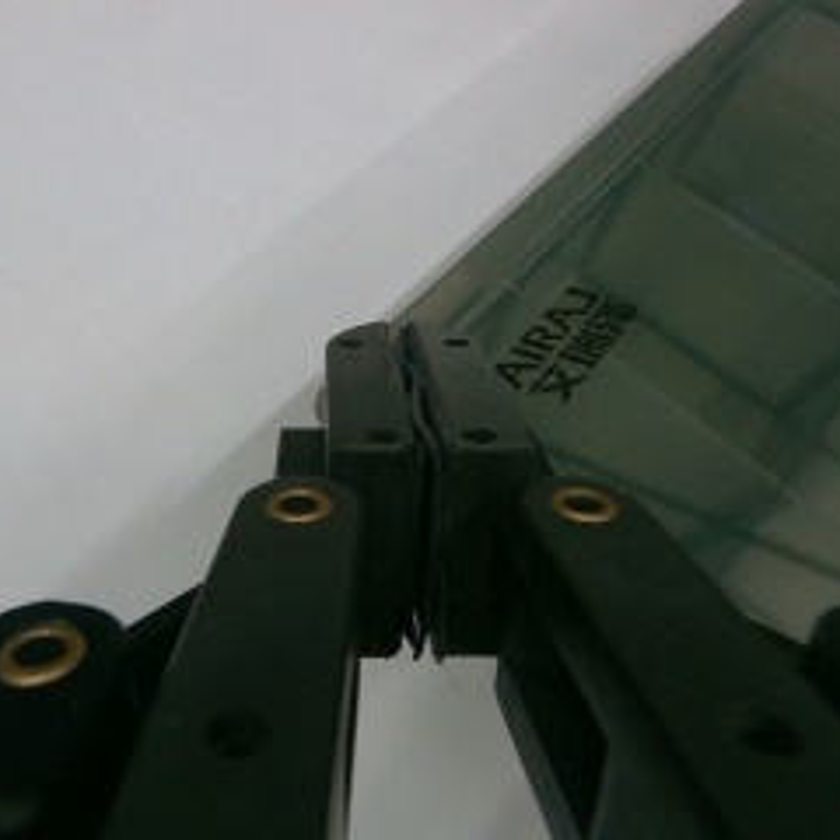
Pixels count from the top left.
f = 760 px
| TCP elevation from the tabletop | 6.3 cm |
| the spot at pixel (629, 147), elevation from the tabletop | 4.2 cm |
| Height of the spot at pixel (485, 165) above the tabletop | 0.0 cm |
